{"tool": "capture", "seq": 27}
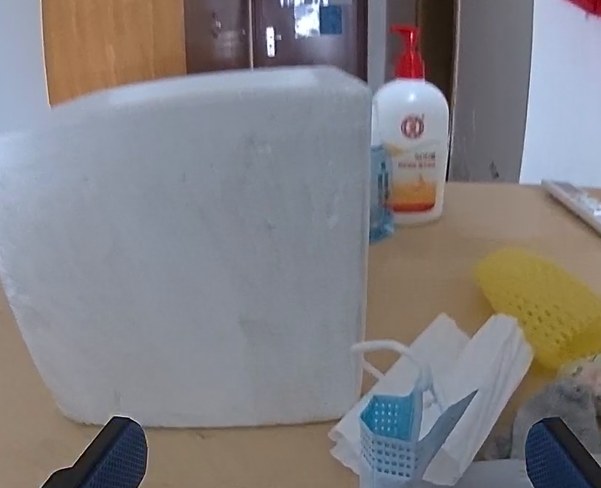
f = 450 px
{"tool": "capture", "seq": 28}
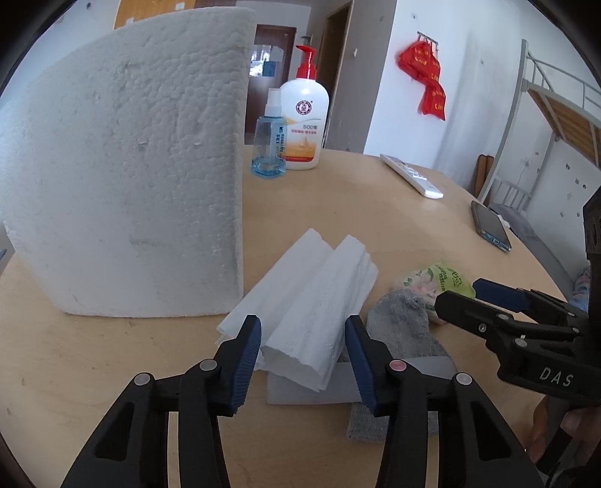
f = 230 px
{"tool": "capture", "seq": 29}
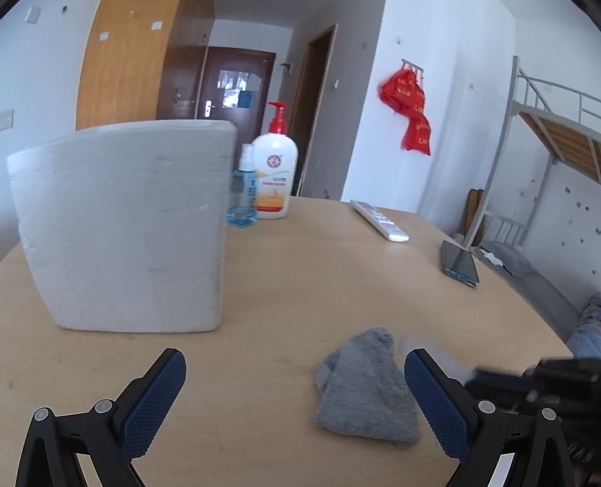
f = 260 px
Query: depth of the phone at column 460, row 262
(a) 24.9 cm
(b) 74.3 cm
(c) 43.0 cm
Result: (c) 43.0 cm
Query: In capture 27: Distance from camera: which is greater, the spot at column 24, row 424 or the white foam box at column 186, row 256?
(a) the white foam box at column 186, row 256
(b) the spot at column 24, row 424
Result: (b) the spot at column 24, row 424
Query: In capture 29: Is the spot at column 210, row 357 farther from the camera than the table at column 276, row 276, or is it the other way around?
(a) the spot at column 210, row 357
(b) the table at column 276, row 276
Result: (b) the table at column 276, row 276
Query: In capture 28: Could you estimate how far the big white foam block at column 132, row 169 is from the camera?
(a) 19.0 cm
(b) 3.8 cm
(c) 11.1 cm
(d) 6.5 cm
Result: (d) 6.5 cm
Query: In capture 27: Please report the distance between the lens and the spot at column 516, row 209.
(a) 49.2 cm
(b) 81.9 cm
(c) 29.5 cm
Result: (a) 49.2 cm
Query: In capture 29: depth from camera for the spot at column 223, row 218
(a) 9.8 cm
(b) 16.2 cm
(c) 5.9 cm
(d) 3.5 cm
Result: (b) 16.2 cm
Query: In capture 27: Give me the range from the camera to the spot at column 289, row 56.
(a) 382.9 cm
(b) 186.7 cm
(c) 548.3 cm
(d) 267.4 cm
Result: (a) 382.9 cm
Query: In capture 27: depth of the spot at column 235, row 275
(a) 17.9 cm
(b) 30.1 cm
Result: (a) 17.9 cm
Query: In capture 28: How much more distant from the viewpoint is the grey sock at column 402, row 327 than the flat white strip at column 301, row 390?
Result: 3.1 cm.
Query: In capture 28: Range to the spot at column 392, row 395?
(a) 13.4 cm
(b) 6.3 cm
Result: (b) 6.3 cm
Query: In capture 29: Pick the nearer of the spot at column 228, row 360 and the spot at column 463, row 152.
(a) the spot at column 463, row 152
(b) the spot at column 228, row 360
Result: (b) the spot at column 228, row 360
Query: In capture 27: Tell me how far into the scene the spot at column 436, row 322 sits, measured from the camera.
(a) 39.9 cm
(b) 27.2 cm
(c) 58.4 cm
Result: (b) 27.2 cm
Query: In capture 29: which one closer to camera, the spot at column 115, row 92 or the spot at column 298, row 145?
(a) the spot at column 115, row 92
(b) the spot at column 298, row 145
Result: (a) the spot at column 115, row 92
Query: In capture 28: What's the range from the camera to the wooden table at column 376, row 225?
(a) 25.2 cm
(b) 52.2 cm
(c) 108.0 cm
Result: (a) 25.2 cm
